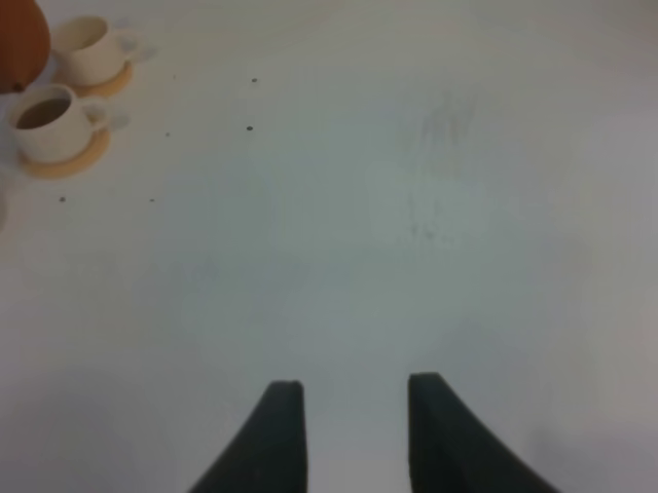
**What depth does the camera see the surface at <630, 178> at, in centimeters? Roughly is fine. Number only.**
34

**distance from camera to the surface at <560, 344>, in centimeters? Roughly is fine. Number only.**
28

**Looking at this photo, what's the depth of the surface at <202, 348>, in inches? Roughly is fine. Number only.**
11

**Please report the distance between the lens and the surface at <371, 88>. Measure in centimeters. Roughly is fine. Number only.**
39

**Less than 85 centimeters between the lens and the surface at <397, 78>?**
yep

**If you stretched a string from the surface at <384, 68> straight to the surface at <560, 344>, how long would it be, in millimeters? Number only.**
214

